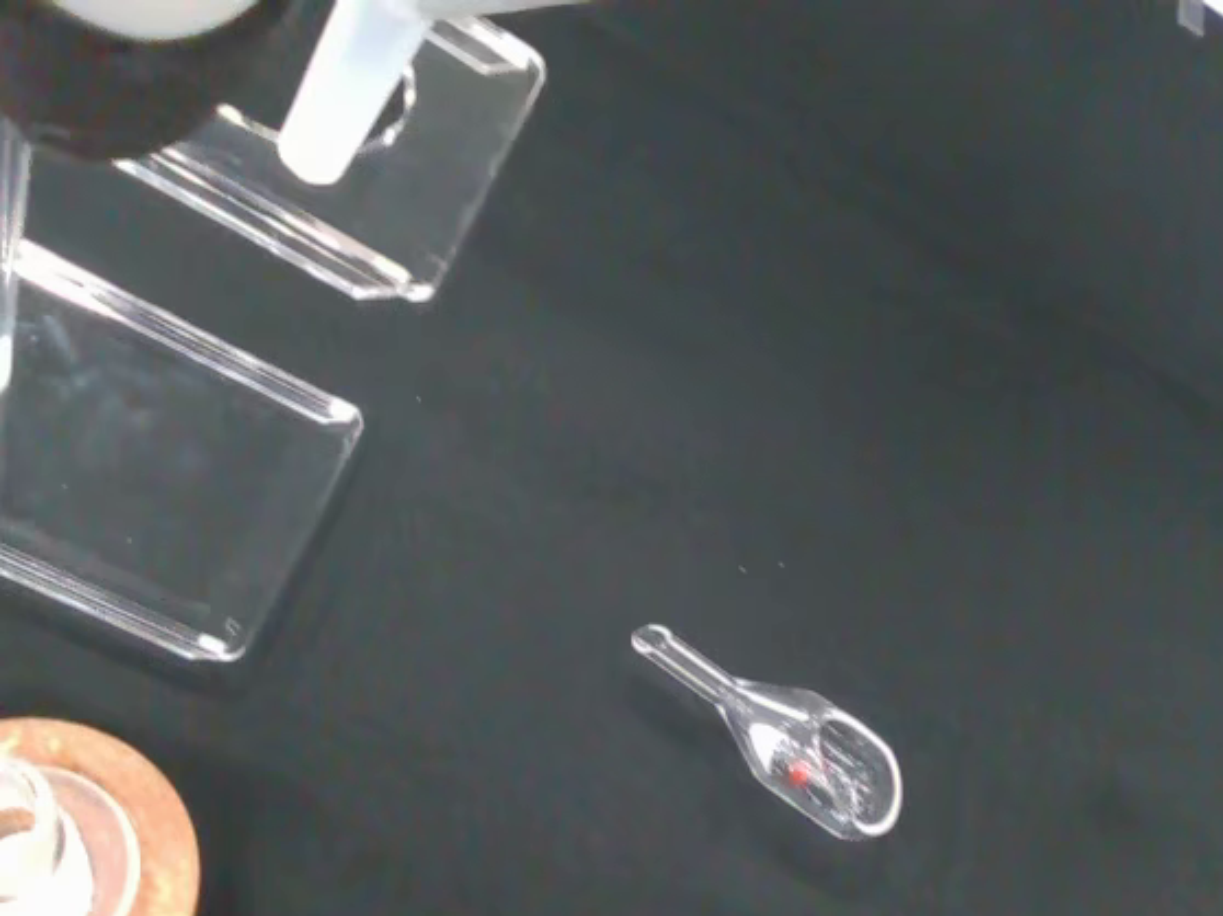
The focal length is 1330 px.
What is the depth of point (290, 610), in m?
0.406
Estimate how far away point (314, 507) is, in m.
0.423
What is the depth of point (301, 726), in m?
0.393
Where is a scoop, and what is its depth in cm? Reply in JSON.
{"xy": [794, 750], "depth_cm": 45.9}
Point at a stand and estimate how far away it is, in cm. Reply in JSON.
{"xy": [209, 472], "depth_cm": 41.1}
